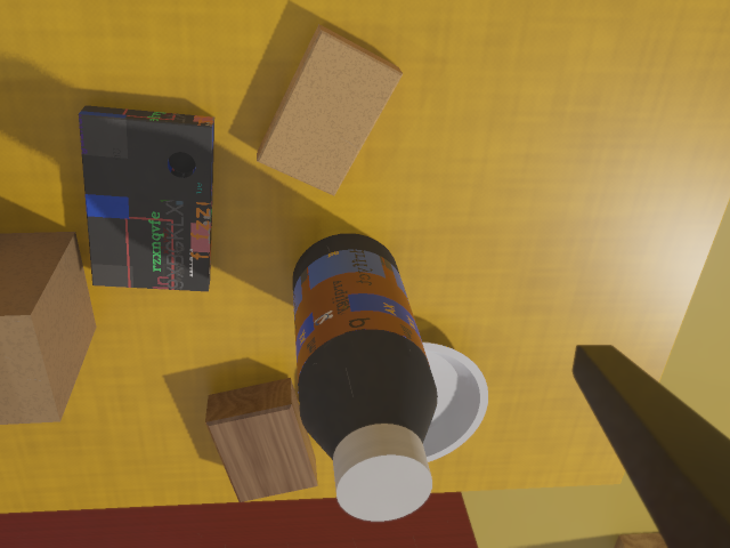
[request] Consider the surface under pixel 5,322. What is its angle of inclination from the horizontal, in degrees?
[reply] Around 1 degree.
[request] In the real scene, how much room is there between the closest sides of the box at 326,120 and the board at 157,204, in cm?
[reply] Around 1.7 centimeters.
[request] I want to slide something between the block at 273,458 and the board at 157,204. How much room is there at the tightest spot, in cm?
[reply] Around 6.5 centimeters.
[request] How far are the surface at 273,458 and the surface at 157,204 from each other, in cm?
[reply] Around 14.4 centimeters.
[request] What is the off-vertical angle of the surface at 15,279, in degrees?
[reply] Around 0 degrees.
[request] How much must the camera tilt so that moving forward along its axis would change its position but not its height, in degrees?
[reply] Around 58 degrees.
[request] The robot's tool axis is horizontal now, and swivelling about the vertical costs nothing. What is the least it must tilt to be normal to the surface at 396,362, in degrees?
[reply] Around 26 degrees.
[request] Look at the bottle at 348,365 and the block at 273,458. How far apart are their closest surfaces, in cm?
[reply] Around 3.7 centimeters.
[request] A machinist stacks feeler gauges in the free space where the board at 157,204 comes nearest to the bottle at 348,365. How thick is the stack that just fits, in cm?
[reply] Around 3.7 centimeters.
